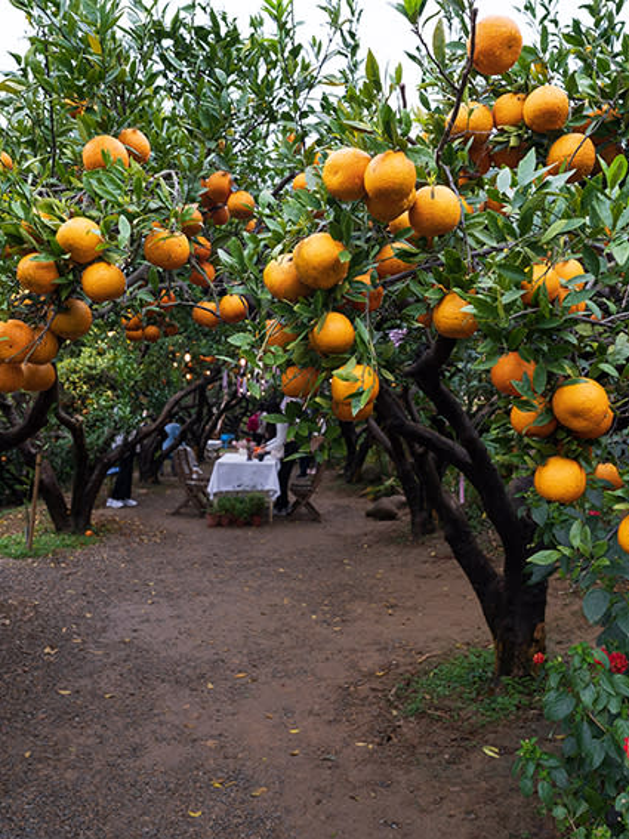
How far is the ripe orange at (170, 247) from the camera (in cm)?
192.1
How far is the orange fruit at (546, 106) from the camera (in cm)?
175.8
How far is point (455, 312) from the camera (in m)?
1.428
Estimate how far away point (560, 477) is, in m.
1.511
